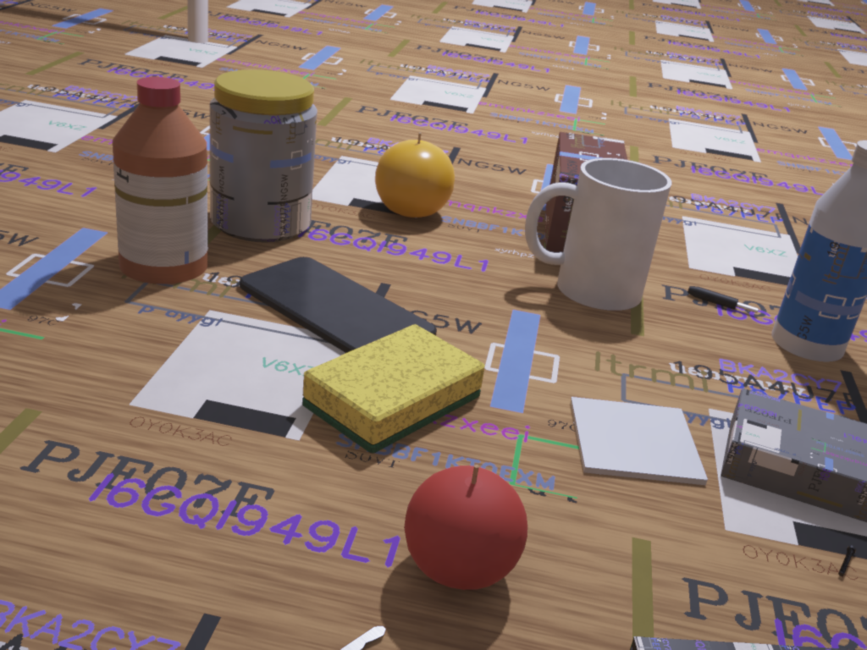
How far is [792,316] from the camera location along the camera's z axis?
722 mm

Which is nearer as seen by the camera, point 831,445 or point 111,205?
point 831,445

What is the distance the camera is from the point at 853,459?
0.56 metres

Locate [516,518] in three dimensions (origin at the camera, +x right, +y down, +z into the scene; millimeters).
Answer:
(40, 94, 451)

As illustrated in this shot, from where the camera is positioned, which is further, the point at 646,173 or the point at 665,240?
the point at 665,240

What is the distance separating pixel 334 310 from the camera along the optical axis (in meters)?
0.69

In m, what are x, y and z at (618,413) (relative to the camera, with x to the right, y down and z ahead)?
(0.123, 0.059, 0.619)

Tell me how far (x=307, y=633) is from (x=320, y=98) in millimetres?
852

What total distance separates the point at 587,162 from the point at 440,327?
0.18 m

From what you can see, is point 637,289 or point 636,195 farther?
point 637,289

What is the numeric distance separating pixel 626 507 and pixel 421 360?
0.16 meters

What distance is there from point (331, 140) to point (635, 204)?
0.43 meters

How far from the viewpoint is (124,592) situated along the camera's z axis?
444 millimetres

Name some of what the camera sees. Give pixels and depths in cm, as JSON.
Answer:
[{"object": "plug", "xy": [718, 299], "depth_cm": 78.4}, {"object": "sponge", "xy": [392, 387], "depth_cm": 57.5}]

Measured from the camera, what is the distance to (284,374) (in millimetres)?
621

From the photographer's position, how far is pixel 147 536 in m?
0.48

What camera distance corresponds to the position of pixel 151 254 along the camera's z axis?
27.34 inches

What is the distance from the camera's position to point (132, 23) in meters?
1.38
